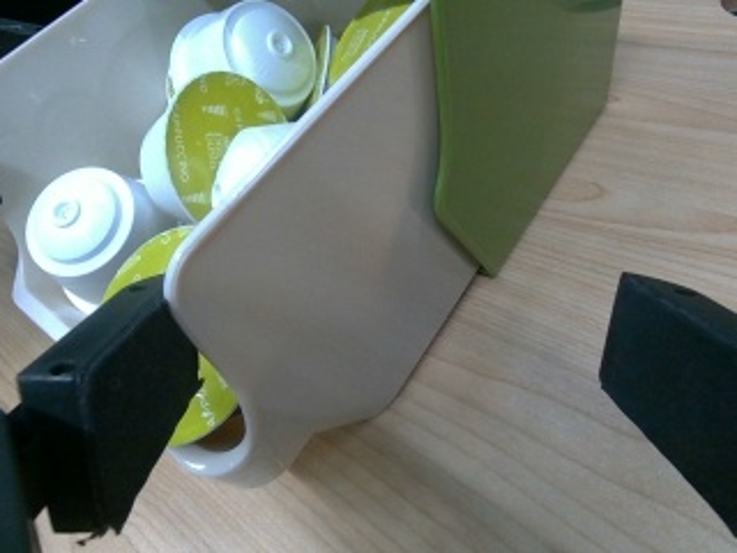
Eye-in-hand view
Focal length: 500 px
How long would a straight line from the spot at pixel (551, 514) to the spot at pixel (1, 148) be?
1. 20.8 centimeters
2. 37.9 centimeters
1
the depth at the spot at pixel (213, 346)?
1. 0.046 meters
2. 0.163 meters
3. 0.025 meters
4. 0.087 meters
4
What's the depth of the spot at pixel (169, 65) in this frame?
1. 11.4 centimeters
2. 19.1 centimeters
2
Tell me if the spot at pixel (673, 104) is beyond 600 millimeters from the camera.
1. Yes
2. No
2
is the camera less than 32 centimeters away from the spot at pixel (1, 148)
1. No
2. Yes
2
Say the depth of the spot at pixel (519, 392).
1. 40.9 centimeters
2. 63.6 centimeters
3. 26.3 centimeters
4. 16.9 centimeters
4
